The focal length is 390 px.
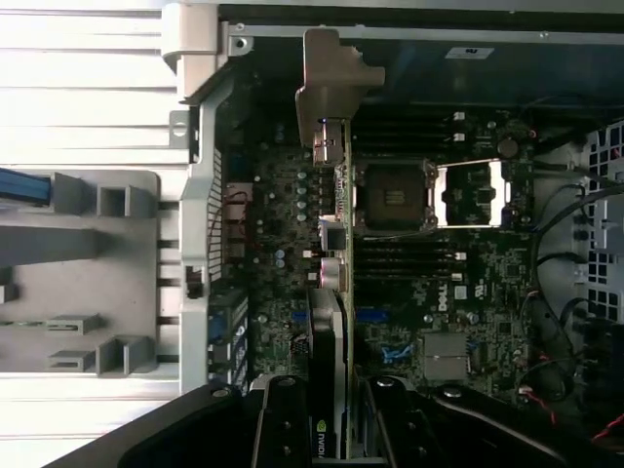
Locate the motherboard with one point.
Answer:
(468, 283)

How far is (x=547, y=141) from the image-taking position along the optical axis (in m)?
0.40

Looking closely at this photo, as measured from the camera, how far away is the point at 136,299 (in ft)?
1.28

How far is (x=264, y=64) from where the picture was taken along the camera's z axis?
0.954ft

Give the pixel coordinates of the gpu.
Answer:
(338, 245)

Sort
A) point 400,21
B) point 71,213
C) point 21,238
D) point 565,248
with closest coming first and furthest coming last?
1. point 400,21
2. point 21,238
3. point 71,213
4. point 565,248

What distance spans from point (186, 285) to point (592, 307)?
0.40 metres

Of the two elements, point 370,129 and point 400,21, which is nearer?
point 400,21

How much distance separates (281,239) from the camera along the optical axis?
381 millimetres

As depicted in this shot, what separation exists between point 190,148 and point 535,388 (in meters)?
0.40

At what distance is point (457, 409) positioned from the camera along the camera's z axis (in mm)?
93

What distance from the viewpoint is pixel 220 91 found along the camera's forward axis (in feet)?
0.81

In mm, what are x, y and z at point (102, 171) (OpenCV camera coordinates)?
(-214, -69, 392)

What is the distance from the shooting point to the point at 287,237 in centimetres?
38.1

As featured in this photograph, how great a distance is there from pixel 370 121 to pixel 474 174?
118mm

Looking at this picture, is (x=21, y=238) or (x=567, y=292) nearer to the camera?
(x=21, y=238)

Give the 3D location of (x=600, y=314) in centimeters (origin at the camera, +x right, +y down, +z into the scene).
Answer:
(28.8, 7.6, 37.9)

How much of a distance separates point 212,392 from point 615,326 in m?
0.35

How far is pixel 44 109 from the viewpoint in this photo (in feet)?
1.30
